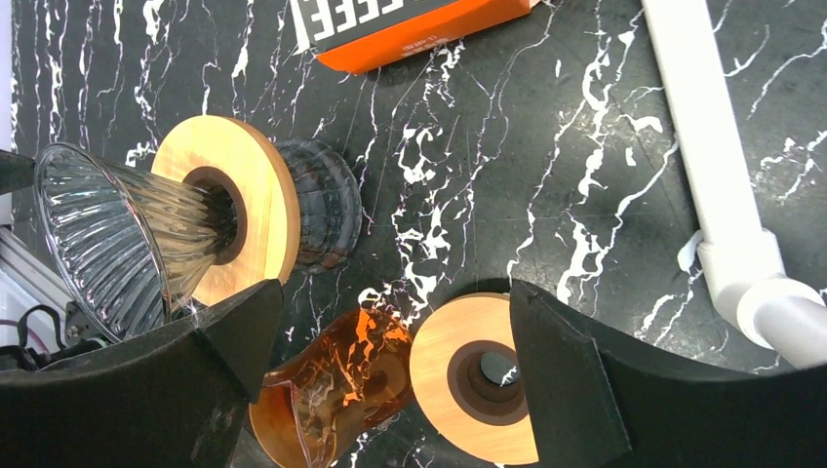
Q1. How far is the box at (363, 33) displaced sideways from the gripper fingers? In cm, please. Tell me briefly.
A1. Estimate: 2.1 cm to the left.

Q2. what is distance of the box to the camera
In cm, please. Answer in a sentence.
A2. That's 25.5 cm.

